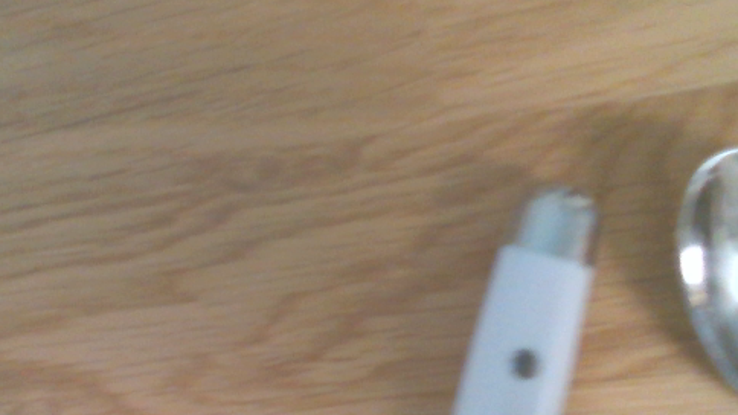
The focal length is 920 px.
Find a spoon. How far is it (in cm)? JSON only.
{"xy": [708, 226], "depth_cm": 15.5}
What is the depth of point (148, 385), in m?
0.177
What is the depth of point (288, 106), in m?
0.179
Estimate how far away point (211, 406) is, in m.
0.176
